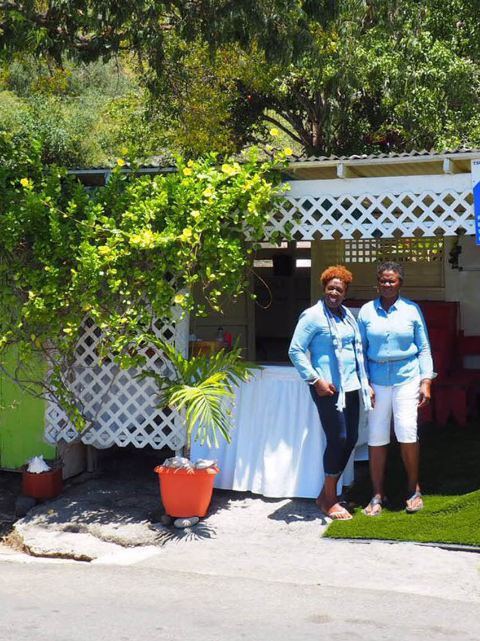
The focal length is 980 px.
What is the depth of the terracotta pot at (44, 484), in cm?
828.9
